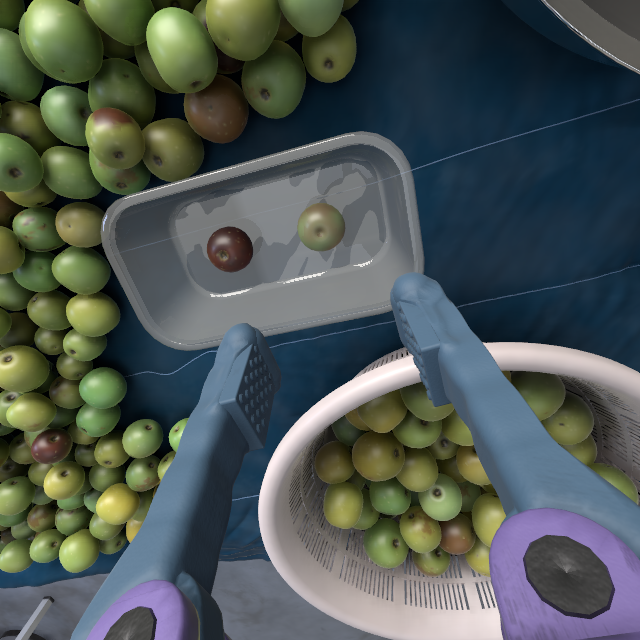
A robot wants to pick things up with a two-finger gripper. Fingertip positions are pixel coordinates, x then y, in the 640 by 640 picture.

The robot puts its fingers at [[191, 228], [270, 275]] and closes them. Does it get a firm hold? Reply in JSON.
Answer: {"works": true}

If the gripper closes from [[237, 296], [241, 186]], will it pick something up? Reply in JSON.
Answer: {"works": true}

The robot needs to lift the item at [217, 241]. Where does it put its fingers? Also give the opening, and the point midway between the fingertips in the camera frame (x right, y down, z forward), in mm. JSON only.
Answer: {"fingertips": [[208, 213], [262, 271]], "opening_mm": 50, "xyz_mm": [-55, -50, 239]}

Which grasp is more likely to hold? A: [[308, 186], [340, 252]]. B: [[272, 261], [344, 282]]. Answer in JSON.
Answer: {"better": "A", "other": "misses"}

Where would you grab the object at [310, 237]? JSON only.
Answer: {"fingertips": [[284, 210], [361, 234]]}

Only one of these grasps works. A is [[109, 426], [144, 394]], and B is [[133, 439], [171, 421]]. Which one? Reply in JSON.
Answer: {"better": "B", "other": "slips"}

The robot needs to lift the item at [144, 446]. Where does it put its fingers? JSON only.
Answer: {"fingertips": [[129, 410], [169, 445]]}

